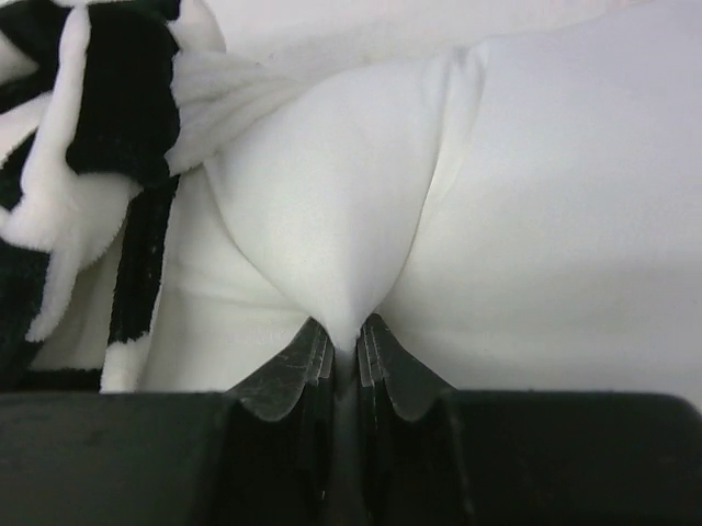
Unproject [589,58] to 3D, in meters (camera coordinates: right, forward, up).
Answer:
(0.107, 0.190, 0.090)

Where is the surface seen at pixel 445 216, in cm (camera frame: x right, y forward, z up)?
(3.7, 16.6, 1.7)

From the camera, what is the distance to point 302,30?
33.0 cm

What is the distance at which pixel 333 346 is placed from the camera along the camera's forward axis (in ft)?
0.37

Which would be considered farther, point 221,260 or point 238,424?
point 221,260

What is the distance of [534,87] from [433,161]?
5.8cm

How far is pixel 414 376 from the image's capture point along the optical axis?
86 mm

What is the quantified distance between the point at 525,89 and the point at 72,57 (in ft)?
0.56

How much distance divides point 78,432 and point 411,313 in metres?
0.14

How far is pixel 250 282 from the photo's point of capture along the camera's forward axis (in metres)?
0.17

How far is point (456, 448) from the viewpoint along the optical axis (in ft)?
0.10

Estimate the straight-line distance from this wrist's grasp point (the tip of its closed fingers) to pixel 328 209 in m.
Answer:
0.04

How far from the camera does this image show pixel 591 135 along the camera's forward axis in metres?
0.17

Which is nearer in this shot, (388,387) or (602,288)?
(388,387)

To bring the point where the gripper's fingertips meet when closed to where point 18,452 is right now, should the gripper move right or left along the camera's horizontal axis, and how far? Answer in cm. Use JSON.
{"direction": "left", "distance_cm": 2.1}

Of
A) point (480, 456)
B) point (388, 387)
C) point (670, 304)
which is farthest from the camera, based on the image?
point (670, 304)

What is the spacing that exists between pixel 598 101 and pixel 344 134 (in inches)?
4.24

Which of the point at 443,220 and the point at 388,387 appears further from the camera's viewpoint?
the point at 443,220

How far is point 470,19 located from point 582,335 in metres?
0.23

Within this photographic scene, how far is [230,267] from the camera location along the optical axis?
0.549 feet

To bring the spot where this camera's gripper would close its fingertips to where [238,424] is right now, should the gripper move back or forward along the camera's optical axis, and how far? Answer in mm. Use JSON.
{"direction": "back", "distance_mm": 117}

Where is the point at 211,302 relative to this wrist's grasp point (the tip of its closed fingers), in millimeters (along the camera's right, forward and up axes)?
(-50, 17, 3)

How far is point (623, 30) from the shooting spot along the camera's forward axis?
196mm

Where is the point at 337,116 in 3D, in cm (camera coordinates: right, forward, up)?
(-0.5, 17.7, 5.9)

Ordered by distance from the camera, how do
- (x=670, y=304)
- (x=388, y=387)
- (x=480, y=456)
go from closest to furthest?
(x=480, y=456) < (x=388, y=387) < (x=670, y=304)

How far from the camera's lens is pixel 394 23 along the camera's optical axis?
305 mm

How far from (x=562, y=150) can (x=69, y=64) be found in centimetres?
17.8
